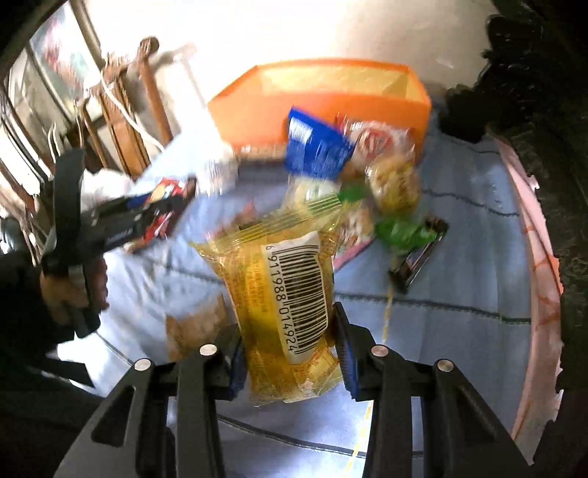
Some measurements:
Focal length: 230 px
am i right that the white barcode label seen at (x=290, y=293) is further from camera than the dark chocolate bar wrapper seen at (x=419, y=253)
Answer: no
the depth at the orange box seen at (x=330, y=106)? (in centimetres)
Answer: ~25.2 centimetres
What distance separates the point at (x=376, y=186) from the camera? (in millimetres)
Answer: ~236 millimetres
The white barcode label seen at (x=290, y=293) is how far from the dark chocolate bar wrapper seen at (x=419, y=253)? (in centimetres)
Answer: ~18.7 centimetres
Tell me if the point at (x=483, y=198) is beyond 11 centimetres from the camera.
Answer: yes
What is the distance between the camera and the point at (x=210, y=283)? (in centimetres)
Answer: ~25.8 centimetres
